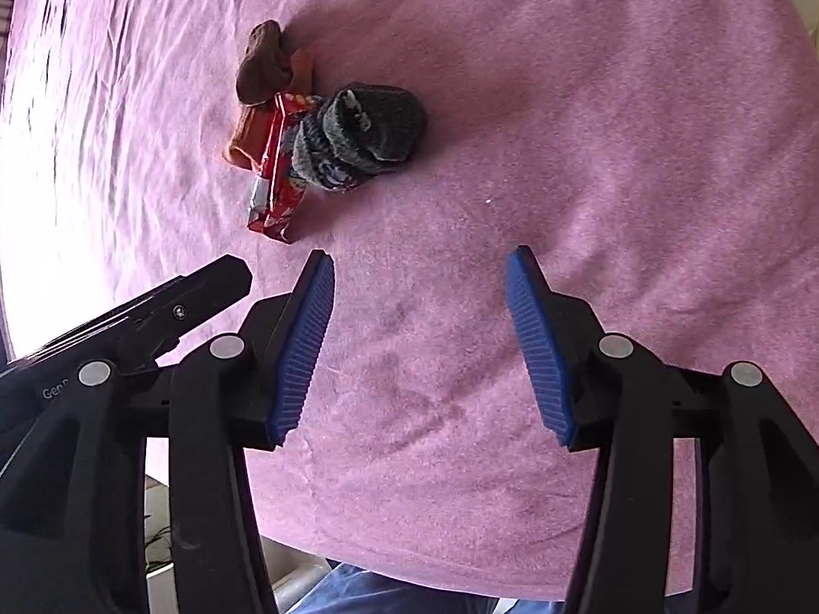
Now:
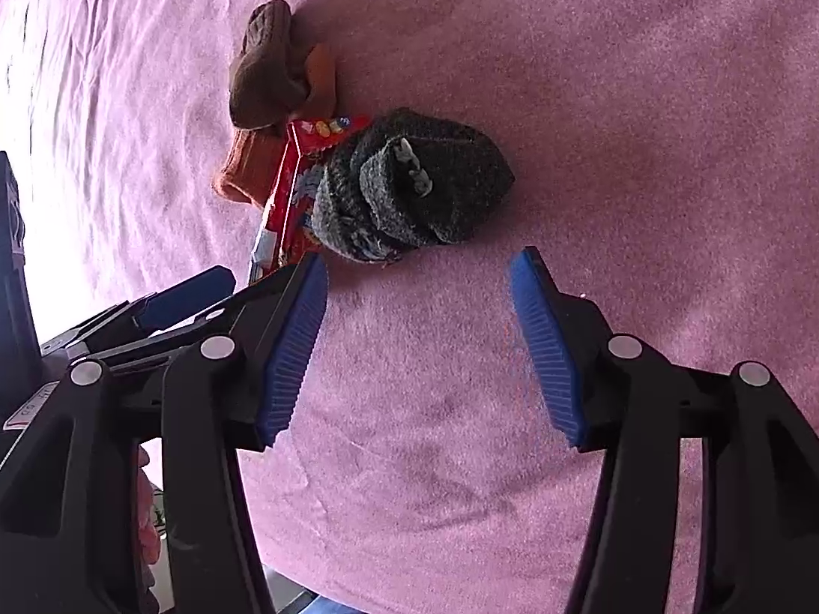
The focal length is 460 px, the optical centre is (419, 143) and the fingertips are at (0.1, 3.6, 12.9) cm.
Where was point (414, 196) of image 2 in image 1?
[359, 131]
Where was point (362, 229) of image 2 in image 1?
[325, 159]
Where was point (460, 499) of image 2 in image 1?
[418, 409]
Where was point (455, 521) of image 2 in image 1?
[417, 434]
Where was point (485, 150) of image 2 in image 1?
[404, 96]
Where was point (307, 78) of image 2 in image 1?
[291, 68]
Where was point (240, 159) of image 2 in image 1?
[243, 129]
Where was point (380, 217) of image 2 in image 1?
[336, 146]
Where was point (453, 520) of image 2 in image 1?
[415, 434]
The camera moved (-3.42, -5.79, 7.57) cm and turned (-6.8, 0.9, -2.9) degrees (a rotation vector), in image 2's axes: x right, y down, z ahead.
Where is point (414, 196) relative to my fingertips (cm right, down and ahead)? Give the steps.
Match in image 1: (359, 131)
Lens distortion: small
Without the rotation = (359, 131) rotated by (6.8, -0.9, 2.9) degrees = (353, 73)
Shift in y = 73 − 196 = -123 px
Pixels from centre = 73 − 143 = -70 px
Depth = (focal length × move down − pixels from centre × move ahead) ÷ shift = (460 × (-5.79) − (-70) × 7.57) ÷ (-123) = (-2663.4 − (-529.9)) ÷ (-123) = -2133.5 ÷ (-123) = 17.3 cm
Right of the camera = (x − centre x) × depth ÷ focal length = (414 − 419) × 17.3 ÷ 460 = -0.2 cm
Down from the camera = (y − centre y) × depth ÷ focal length = (196 − 143) × 17.3 ÷ 460 = 2.0 cm
From the fingertips = (right, down, depth) − fingertips = (-0.2, 2.0, 17.3) − (0.1, 3.6, 12.9) = (-0.3, -1.6, 4.4) cm
Between the fingers? no
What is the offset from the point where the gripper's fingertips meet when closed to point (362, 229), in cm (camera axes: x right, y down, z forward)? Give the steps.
Match in image 1: (325, 159)
Lens distortion: small
Without the rotation = (325, 159) rotated by (6.8, -0.9, 2.9) degrees = (318, 99)
Shift in y = 99 − 229 = -130 px
Pixels from centre = 99 − 143 = -44 px
Depth = (focal length × move down − pixels from centre × move ahead) ÷ shift = (460 × (-5.79) − (-44) × 7.57) ÷ (-130) = (-2663.4 − (-333.08)) ÷ (-130) = -2330.32 ÷ (-130) = 17.9 cm
Right of the camera = (x − centre x) × depth ÷ focal length = (362 − 419) × 17.9 ÷ 460 = -2.2 cm
Down from the camera = (y − centre y) × depth ÷ focal length = (229 − 143) × 17.9 ÷ 460 = 3.3 cm
From the fingertips = (right, down, depth) − fingertips = (-2.2, 3.3, 17.9) − (0.1, 3.6, 12.9) = (-2.3, -0.3, 5.0) cm
Between the fingers? no
